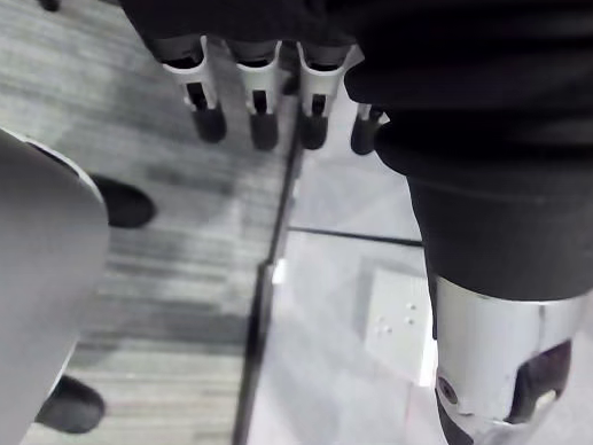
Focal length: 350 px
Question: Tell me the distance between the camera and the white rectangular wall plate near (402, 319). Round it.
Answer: 33 cm

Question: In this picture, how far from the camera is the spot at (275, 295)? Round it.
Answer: 62 cm

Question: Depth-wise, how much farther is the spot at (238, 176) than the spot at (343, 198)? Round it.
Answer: 17 cm

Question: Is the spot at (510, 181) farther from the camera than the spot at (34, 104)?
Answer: Nope

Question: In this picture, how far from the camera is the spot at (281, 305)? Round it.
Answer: 59 cm

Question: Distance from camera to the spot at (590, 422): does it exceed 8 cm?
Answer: Yep

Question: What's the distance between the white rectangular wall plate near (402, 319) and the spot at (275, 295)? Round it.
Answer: 32 cm

